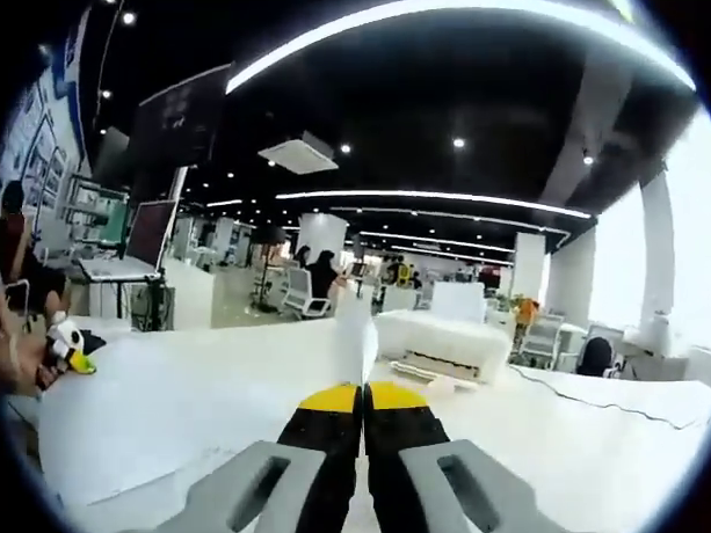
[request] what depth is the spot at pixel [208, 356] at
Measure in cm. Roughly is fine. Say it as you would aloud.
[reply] forty-nine centimetres
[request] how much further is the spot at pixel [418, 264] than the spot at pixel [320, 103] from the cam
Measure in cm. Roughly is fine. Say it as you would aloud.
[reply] three hundred forty-eight centimetres
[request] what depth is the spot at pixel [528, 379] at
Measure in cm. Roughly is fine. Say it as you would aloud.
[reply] sixty-two centimetres
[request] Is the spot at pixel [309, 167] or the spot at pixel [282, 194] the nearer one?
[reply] the spot at pixel [309, 167]
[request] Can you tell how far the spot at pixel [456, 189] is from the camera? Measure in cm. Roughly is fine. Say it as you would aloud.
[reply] three hundred ninety centimetres
